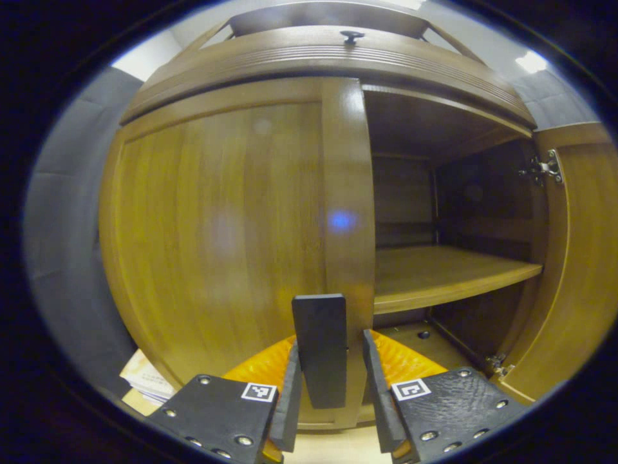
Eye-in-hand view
Prompt: Under 10 cm from the camera, the surface at [372, 95]?
Response: nope

Prompt: What's the straight distance from the surface at [313, 270] over to the inner shelf at [438, 274]? (in cm) Round it.
Response: 18 cm

